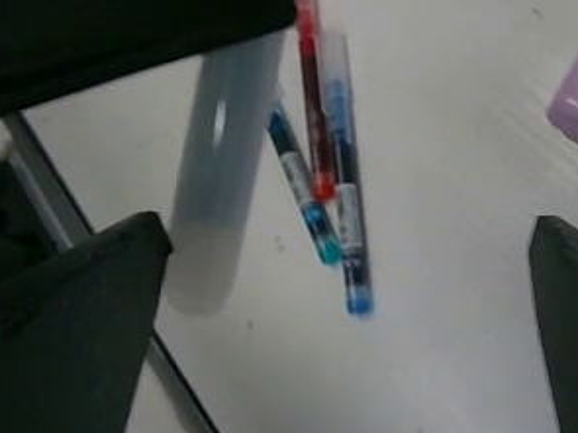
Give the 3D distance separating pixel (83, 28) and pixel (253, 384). 26.4 cm
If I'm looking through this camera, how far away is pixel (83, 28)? 12.8 cm
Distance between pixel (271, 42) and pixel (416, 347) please 19.9 cm
